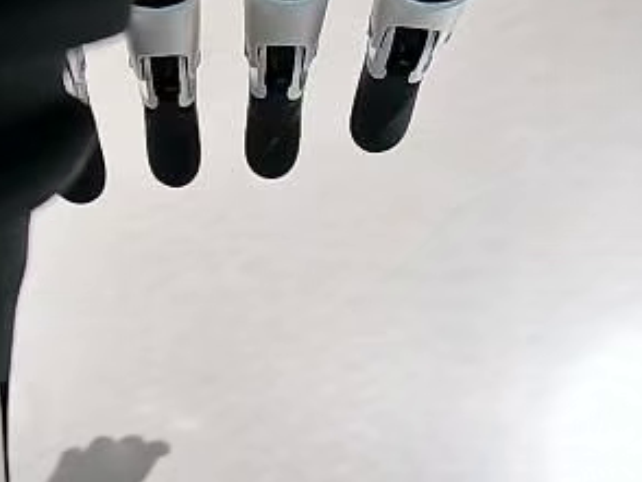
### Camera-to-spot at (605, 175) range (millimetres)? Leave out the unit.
618

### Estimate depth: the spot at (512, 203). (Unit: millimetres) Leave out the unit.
622

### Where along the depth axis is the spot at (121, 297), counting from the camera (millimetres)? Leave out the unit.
647

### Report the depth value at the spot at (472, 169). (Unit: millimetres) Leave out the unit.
639

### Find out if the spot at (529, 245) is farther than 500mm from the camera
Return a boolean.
true

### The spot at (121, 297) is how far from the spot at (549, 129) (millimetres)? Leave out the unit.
427

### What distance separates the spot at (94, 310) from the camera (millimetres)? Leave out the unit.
647

